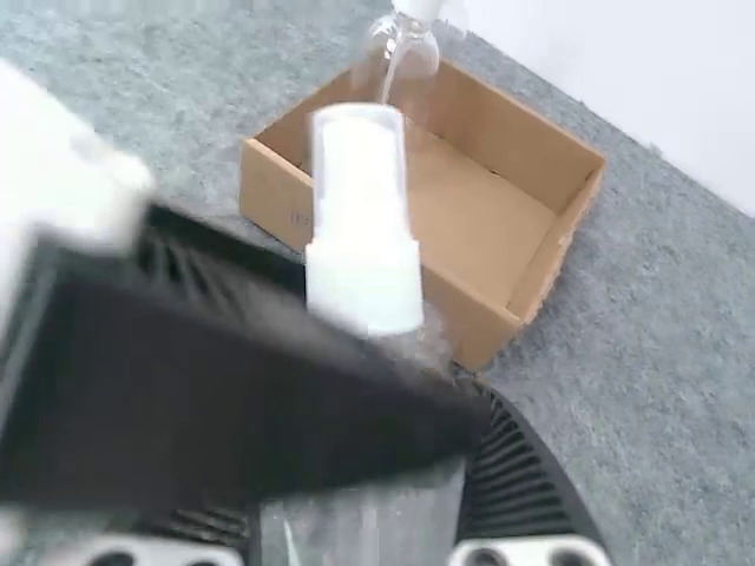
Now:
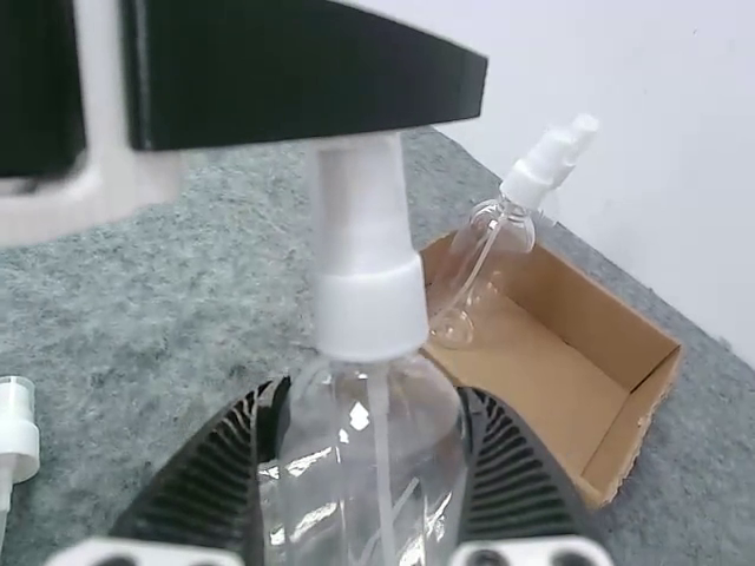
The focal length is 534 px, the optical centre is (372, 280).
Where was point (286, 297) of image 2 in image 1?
[180, 165]
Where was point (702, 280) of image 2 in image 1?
[632, 84]
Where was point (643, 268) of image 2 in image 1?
[572, 80]
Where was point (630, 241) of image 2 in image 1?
[558, 51]
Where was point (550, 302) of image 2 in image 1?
[472, 131]
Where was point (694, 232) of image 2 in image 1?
[622, 32]
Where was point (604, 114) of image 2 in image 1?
out of view
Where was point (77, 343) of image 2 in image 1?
out of view
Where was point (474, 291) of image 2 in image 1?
hidden
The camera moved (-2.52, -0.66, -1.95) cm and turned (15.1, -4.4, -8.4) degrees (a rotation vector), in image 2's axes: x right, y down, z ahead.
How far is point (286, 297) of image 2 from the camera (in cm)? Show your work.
In image 1: (180, 165)
Lens distortion: small
Without the rotation = (180, 165) rotated by (-15.1, 4.4, 8.4) degrees = (237, 286)
Disparity in x = 237 - 286 = -49 px
Pixels from centre = 237 - 372 = -135 px
Depth = (focal length × move right - pixels from centre × move ahead) / disparity = (534 × (-2.52) - (-135) × (-1.95)) / (-49) = (-1345.68 - 263.25) / (-49) = -1608.93 / (-49) = 32.8 cm
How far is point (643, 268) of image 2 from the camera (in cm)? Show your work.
In image 1: (572, 80)
Lens distortion: small
Without the rotation = (572, 80) rotated by (-15.1, 4.4, 8.4) degrees = (625, 258)
Disparity in x = 625 - 643 = -18 px
Pixels from centre = 625 - 372 = 253 px
Depth = (focal length × move right - pixels from centre × move ahead) / disparity = (534 × (-2.52) - 253 × (-1.95)) / (-18) = (-1345.68 - (-493.35)) / (-18) = -852.33 / (-18) = 47.4 cm
